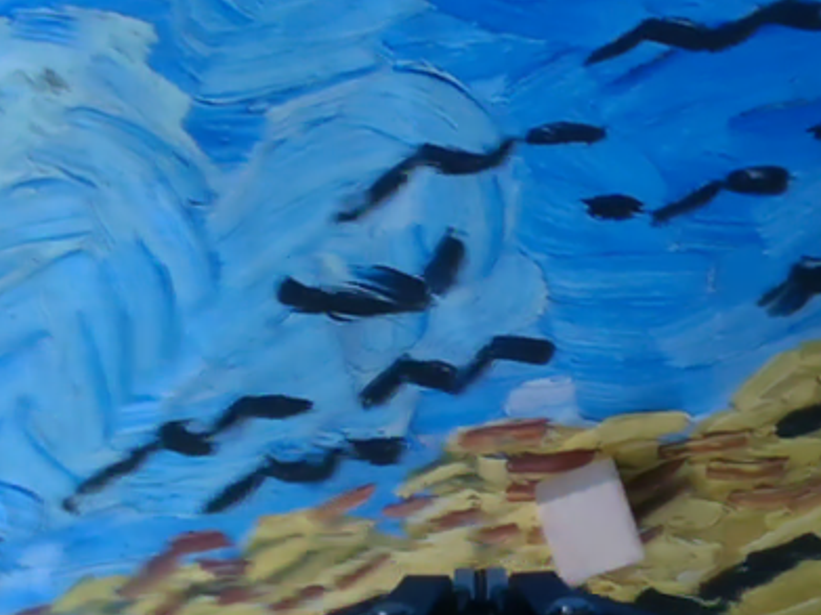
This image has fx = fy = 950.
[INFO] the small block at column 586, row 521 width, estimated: 1.2 in
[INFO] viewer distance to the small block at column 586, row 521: 12.6 in
